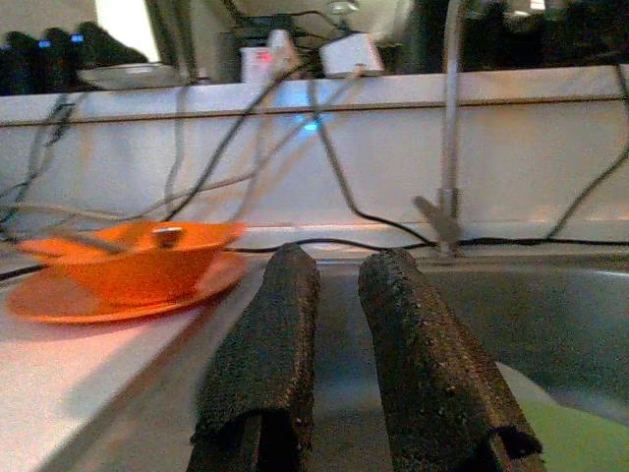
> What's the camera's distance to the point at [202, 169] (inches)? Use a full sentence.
The z-distance from the camera to the point at [202, 169] is 22 in.
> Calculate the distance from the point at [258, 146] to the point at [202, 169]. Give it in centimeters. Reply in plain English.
Straight-line distance, the point at [258, 146] to the point at [202, 169]: 9 cm.
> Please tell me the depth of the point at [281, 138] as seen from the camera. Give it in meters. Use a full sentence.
The estimated depth of the point at [281, 138] from the camera is 0.54 m.
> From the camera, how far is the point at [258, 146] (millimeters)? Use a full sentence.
Measured from the camera, the point at [258, 146] is 543 mm away.
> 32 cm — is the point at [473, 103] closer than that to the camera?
No
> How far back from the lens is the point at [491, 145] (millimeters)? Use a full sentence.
The z-distance from the camera to the point at [491, 145] is 539 mm.
